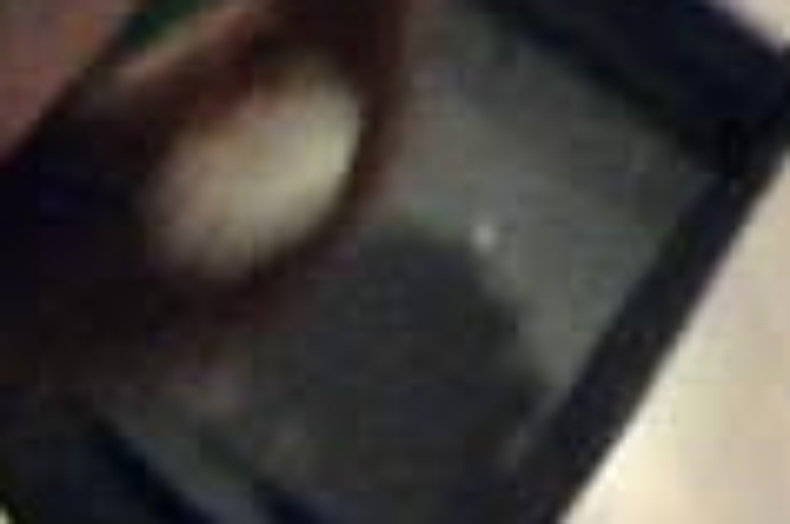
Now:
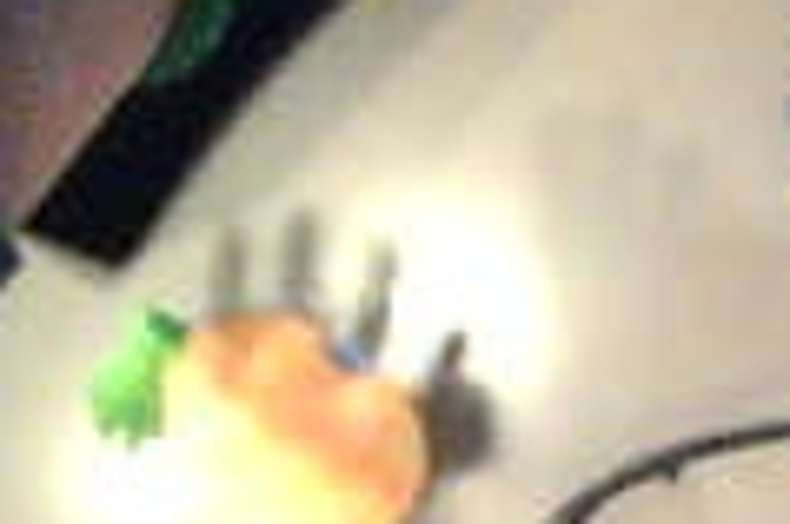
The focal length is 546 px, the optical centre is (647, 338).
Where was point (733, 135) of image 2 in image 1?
out of view
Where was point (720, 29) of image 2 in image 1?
out of view
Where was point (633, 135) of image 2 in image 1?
out of view
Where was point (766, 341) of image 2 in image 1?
out of view
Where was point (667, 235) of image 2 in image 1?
out of view
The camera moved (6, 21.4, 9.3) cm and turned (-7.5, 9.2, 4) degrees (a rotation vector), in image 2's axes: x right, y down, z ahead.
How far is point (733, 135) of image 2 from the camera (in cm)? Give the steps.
Same point in image 1: out of view, so can't triangulate
Estimated depth ≈ 34.1 cm
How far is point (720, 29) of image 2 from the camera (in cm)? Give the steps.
Same point in image 1: out of view, so can't triangulate
Estimated depth ≈ 34.1 cm
